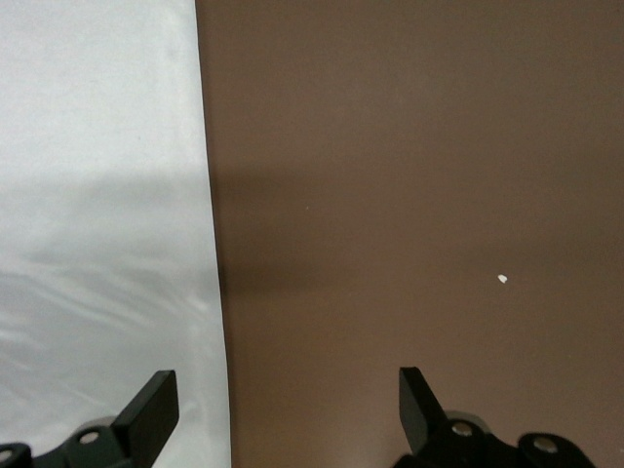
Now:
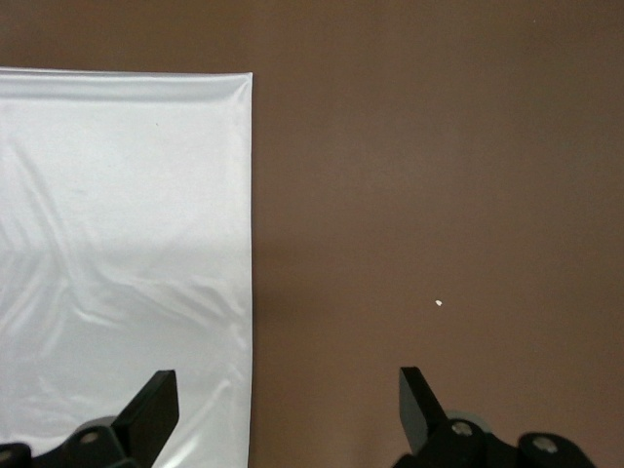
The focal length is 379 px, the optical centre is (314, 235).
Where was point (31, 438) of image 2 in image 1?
out of view
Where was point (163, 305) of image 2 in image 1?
[82, 302]
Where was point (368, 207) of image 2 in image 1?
[399, 133]
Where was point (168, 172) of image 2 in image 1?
[55, 82]
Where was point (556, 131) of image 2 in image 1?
out of view
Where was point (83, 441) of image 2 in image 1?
on the gripper
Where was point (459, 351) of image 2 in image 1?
[529, 345]
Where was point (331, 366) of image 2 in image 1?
[345, 374]
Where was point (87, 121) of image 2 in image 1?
out of view
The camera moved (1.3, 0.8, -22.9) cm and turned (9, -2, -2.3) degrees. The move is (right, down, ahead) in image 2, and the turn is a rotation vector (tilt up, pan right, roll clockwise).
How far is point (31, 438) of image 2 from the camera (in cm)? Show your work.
Match in image 1: out of view, so can't triangulate
Depth: about 63.8 cm
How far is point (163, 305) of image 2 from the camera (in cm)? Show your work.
Match in image 1: (82, 302)
Lens distortion: small
Corrected for the turn = (82, 302) rotated by (-9, 2, 2.3) degrees = (88, 354)
Parallax in x = 88 - 163 = -75 px
Pixels from centre = 88 - 314 = -226 px
Depth = (focal length * move right - pixels from centre * move ahead) / parallax = (379 * 1.3 - (-226) * (-22.9)) / (-75) = (492.7 - 5175.4) / (-75) = -4682.7 / (-75) = 62.4 cm
